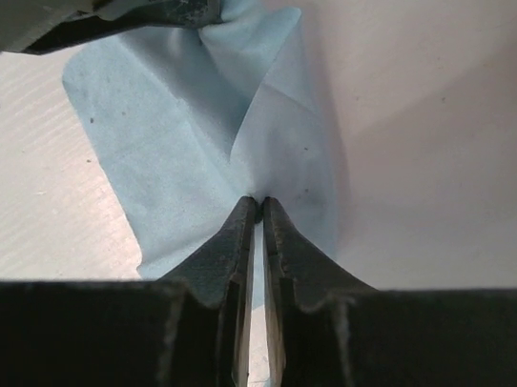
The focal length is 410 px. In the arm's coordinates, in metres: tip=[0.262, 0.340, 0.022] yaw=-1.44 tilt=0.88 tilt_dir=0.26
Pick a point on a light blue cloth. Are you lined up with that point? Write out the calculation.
Light blue cloth: pixel (193, 101)
Going straight down, the gripper lands at: (264, 199)
Gap right in the picture ≈ -0.028 m
Gap up in the picture ≈ 0.039 m
Picture right, in the arm's axes = (cos(yaw), sin(yaw)) = (cos(-1.44), sin(-1.44)) = (0.130, -0.991)
Picture up, in the arm's axes = (-sin(yaw), cos(yaw)) = (0.991, 0.130)
Move = gap right * picture right + gap up * picture up = -0.028 * (0.130, -0.991) + 0.039 * (0.991, 0.130) = (0.035, 0.033) m
New position = tip + move = (0.262, 0.340) + (0.035, 0.033) = (0.297, 0.373) m
Distance to move = sqrt(0.035^2 + 0.033^2) = 0.048 m
Lined up (within 0.02 m)? 0.048 >= 0.02, so no
